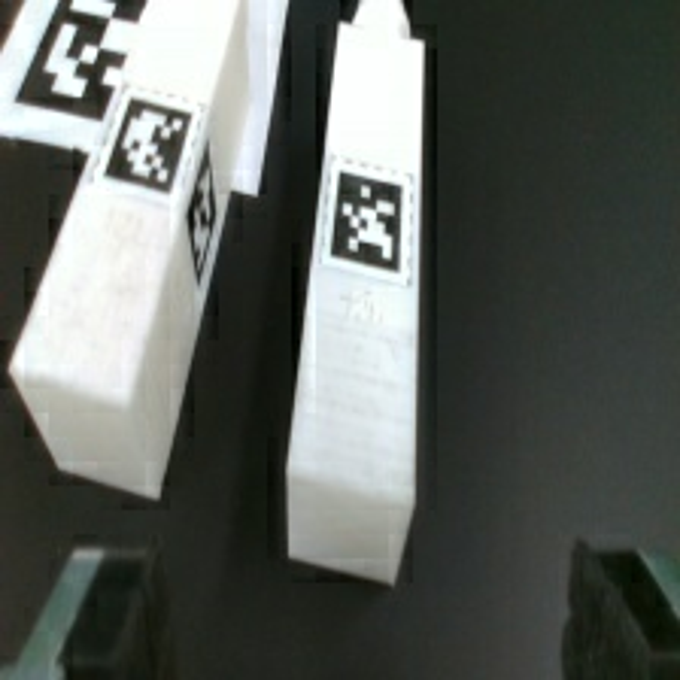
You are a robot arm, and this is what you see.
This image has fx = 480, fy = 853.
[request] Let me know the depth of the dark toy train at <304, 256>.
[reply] There isn't a dark toy train in this view.
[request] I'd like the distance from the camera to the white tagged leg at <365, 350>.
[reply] 12.4 cm.
